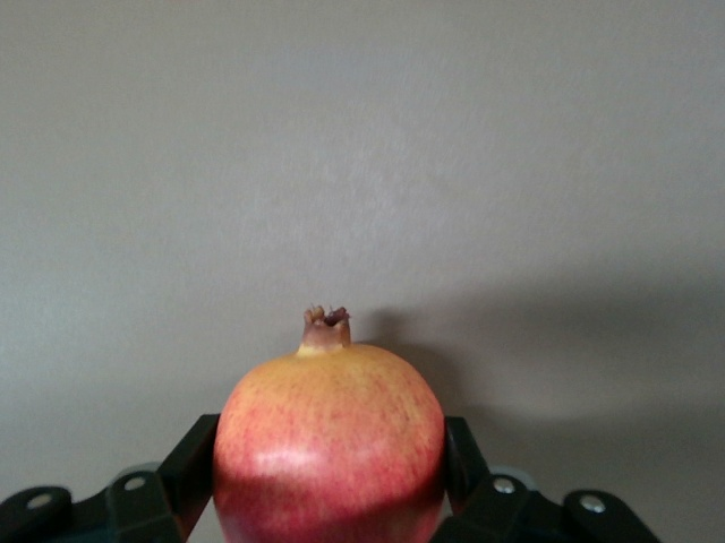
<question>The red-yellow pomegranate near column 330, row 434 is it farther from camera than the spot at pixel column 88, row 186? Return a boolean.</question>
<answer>False</answer>
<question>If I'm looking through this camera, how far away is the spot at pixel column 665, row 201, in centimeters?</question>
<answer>15 cm</answer>
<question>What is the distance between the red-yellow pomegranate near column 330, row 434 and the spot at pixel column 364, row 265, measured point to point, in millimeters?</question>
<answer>79 mm</answer>
